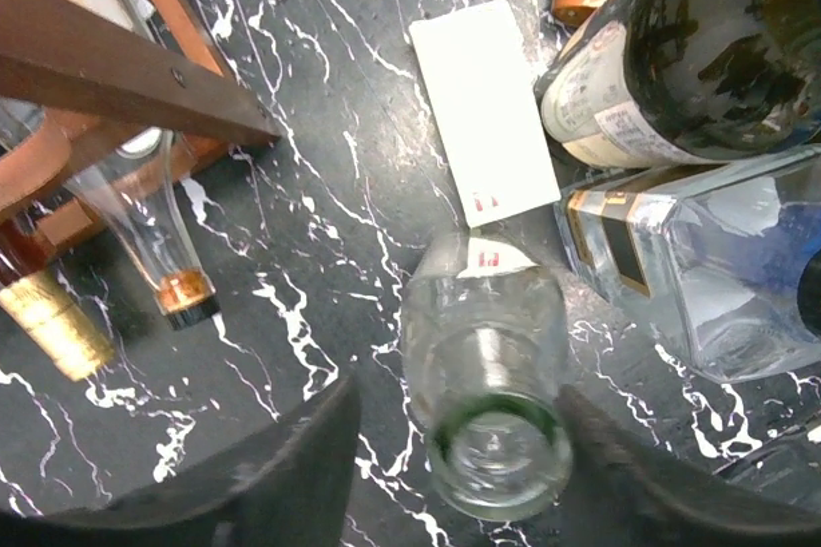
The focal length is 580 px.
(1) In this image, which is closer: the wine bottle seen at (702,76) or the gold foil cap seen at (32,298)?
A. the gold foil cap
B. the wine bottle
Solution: B
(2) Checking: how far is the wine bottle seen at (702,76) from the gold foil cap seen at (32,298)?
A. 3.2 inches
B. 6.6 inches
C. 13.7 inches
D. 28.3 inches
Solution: C
